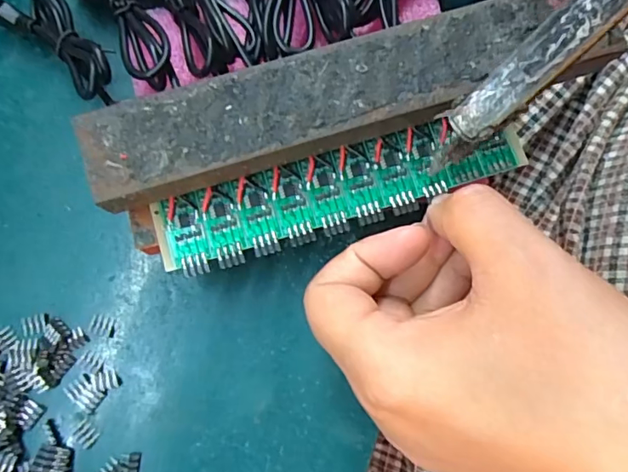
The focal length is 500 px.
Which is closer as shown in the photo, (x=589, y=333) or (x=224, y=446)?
(x=589, y=333)

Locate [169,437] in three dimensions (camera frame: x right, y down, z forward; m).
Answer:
(-0.057, 0.079, 0.198)

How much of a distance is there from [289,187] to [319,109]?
3.3 cm

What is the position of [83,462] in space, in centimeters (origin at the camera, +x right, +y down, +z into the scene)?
(-8.9, 8.7, 19.4)

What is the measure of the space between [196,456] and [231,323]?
0.052 metres

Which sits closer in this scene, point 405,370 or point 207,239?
point 405,370

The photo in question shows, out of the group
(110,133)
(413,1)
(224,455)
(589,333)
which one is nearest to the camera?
(589,333)

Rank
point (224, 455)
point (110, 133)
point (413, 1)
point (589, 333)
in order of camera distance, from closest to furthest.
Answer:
point (589, 333)
point (110, 133)
point (224, 455)
point (413, 1)

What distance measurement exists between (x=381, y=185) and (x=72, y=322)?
136 millimetres

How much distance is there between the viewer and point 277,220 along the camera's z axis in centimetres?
18.9

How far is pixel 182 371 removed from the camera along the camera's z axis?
0.203 m

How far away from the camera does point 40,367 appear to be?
0.658 feet

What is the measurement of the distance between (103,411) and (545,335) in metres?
0.165

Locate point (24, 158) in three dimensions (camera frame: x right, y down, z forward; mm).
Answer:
(-127, -34, 221)

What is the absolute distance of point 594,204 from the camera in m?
0.273

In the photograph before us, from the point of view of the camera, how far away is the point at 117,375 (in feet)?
0.664

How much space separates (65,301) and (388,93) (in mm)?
153

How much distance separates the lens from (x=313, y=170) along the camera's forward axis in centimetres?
19.2

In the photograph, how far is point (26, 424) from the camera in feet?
0.642

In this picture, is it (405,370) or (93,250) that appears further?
(93,250)

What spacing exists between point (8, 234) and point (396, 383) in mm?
174

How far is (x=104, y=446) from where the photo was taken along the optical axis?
0.196 metres

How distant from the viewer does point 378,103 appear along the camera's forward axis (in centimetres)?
17.2
